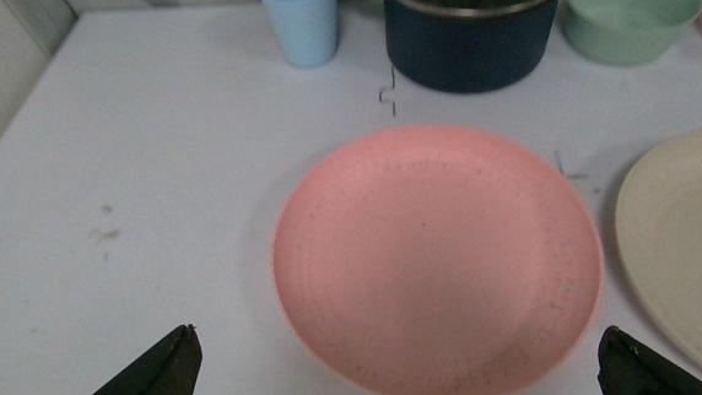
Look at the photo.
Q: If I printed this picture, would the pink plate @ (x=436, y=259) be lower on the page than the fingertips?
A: No.
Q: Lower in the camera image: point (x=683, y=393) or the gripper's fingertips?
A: Point (x=683, y=393).
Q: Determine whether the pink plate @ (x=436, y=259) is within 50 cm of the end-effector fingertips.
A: Yes.
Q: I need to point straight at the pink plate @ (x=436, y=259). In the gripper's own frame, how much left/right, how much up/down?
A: Right: 6.1 cm; down: 13.6 cm.
